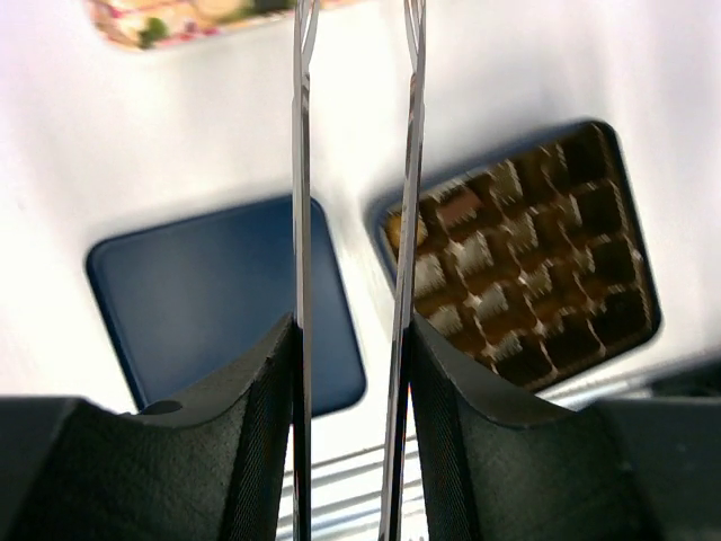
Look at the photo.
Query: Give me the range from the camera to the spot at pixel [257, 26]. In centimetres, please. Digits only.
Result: 32
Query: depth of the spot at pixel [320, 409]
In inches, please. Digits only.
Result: 15
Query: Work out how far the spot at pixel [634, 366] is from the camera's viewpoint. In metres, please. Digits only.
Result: 0.41
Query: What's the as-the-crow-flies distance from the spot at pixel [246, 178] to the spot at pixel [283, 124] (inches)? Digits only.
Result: 2
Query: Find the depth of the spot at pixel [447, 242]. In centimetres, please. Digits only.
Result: 34
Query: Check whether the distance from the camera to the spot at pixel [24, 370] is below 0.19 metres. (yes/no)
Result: No.
